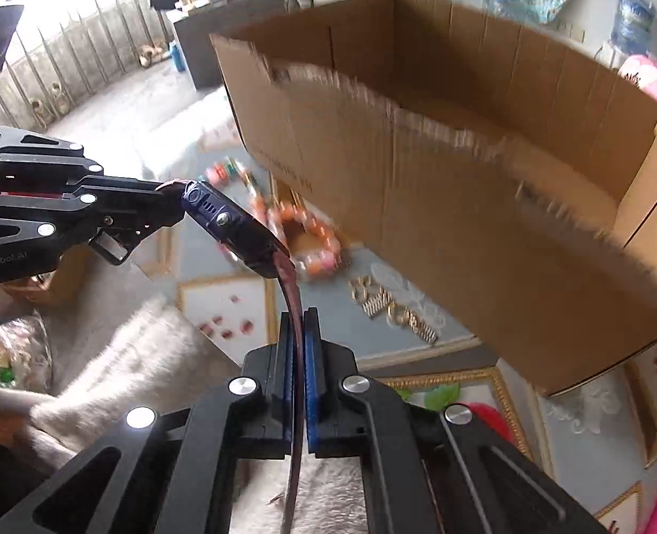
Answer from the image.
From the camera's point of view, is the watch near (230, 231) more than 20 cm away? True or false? false
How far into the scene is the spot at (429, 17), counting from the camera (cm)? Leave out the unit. 26
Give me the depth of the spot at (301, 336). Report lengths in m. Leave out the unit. 0.11
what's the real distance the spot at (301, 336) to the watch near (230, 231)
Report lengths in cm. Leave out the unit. 6
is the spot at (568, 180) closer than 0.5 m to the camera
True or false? true
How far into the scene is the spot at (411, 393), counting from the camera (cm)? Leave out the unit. 17
